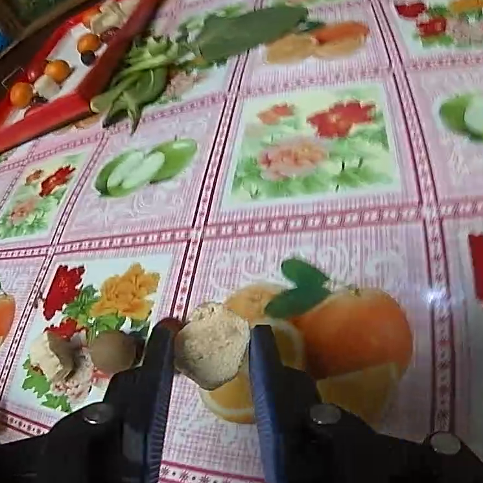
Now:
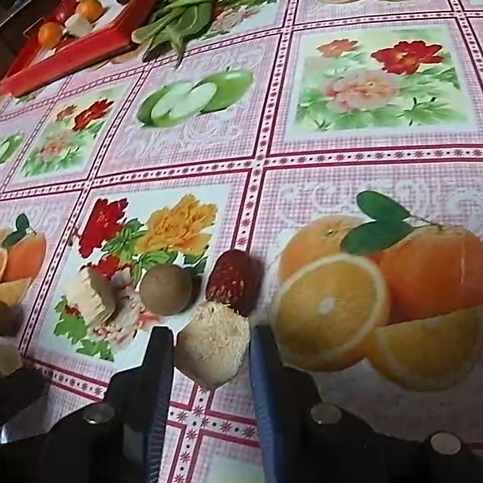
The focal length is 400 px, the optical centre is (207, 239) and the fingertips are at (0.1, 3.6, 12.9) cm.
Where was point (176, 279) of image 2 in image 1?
[121, 343]
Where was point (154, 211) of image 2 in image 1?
[107, 278]
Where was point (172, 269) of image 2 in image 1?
[118, 334]
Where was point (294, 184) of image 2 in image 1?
[227, 253]
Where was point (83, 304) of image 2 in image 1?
[44, 363]
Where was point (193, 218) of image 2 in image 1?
[139, 285]
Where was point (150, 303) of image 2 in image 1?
[99, 364]
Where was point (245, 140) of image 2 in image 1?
[186, 211]
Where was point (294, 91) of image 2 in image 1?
[232, 159]
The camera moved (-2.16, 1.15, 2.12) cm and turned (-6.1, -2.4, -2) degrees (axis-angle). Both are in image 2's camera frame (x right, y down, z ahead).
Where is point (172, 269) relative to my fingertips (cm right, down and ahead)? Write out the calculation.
Same point in image 1: (118, 334)
Lens distortion: too large to triangulate
Depth by eye ≈ 16.6 cm
Right of the camera = (x - centre x) * depth / focal length = (172 - 207) * 16.6 / 400 = -1.5 cm
Down from the camera = (y - centre y) * depth / focal length = (269 - 239) * 16.6 / 400 = 1.2 cm
Offset = (right, down, depth) - fingertips = (-1.5, 1.2, 16.6) - (0.1, 3.6, 12.9) = (-1.6, -2.4, 3.7) cm
Between the fingers? no
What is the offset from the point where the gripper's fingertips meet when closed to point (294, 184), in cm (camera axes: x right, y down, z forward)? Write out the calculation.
Same point in image 1: (227, 253)
Lens distortion: small
With the camera's turn undone = (227, 253) rotated by (6.1, 2.4, 2) degrees = (244, 211)
Parallax in x = 244 - 294 = -50 px
Pixels from centre = 244 - 207 = 37 px
Depth = (focal length * move right - pixels from centre * move ahead) / parallax = (400 * (-2.16) - 37 * 2.12) / (-50) = (-864 - 78.44) / (-50) = -942.44 / (-50) = 18.8 cm
Right of the camera = (x - centre x) * depth / focal length = (294 - 207) * 18.8 / 400 = 4.1 cm
Down from the camera = (y - centre y) * depth / focal length = (184 - 239) * 18.8 / 400 = -2.6 cm
Offset = (right, down, depth) - fingertips = (4.1, -2.6, 18.8) - (0.1, 3.6, 12.9) = (4.0, -6.2, 5.9) cm
Between the fingers? no
